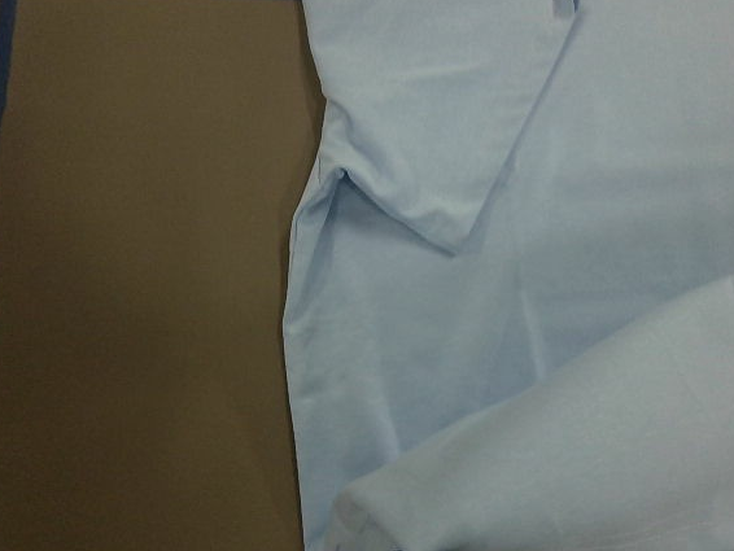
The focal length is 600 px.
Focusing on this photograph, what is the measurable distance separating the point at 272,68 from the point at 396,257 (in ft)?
0.432

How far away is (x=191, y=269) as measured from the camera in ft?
1.076

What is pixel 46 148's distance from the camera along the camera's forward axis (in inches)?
13.10

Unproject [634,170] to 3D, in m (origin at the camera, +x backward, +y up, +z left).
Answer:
(-0.352, 0.062, -0.158)

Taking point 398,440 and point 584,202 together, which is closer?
point 398,440

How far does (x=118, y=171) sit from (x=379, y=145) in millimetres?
145

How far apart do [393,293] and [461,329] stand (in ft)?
0.138

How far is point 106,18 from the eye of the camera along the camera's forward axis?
347mm

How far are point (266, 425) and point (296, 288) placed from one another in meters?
0.074

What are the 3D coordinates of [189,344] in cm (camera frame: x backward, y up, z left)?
(-32.2, -3.6, 9.4)

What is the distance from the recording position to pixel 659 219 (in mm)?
348

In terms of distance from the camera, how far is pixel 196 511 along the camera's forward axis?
309 millimetres

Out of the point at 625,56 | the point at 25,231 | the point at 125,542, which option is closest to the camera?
the point at 125,542

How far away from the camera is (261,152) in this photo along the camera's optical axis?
1.118 feet

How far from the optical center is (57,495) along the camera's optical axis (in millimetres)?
306

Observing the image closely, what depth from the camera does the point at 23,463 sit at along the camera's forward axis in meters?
0.307

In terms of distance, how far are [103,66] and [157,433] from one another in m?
0.206

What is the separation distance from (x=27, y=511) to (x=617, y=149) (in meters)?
0.374

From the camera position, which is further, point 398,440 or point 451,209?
point 451,209

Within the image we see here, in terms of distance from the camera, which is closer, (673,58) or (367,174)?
(367,174)

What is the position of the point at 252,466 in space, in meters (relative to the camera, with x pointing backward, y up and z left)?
(-0.314, -0.098, 0.059)

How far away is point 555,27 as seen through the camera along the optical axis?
0.363 metres

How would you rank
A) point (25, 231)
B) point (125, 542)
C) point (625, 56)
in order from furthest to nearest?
1. point (625, 56)
2. point (25, 231)
3. point (125, 542)
